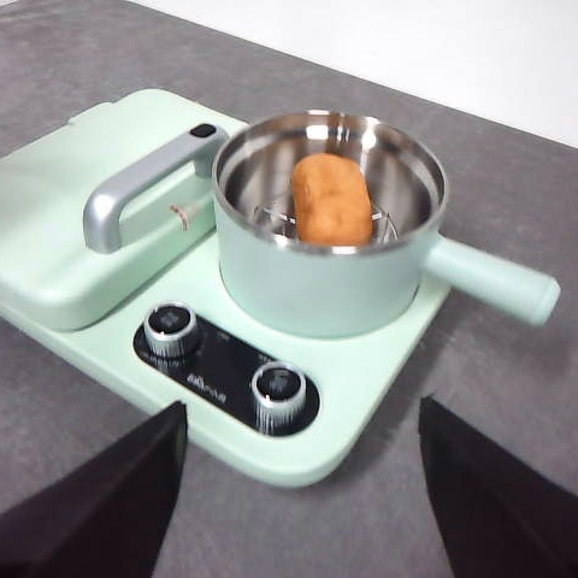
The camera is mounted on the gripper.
Right or left: which way to slide the gripper toward the lid? Format: JSON -> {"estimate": "left"}
how much do we shift the wrist sideways to center the fingers on the orange-brown potato
Give it in centimetres. Format: JSON Positive means right. -> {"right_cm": 2}
Is the orange-brown potato beyond where the jaws end up after a 50cm advance along their pointing direction? Format: JSON -> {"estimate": false}
